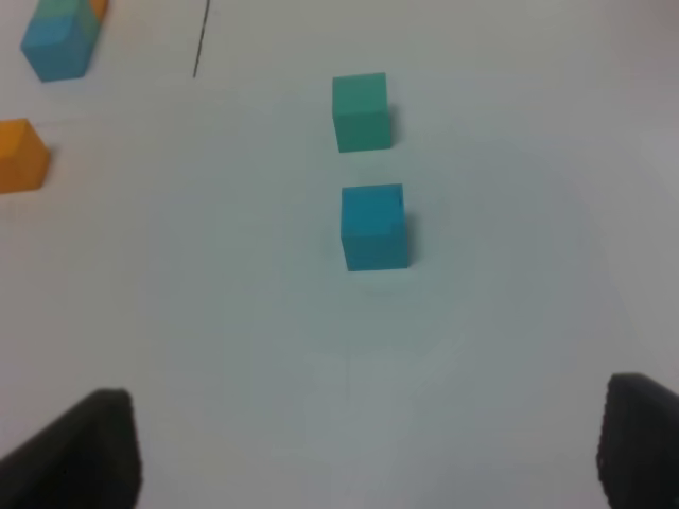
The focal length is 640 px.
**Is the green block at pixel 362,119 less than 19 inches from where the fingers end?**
Yep

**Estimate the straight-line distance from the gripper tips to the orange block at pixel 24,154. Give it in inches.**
15.9

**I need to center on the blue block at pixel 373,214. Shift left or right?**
right

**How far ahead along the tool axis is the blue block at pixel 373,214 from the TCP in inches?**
10.3

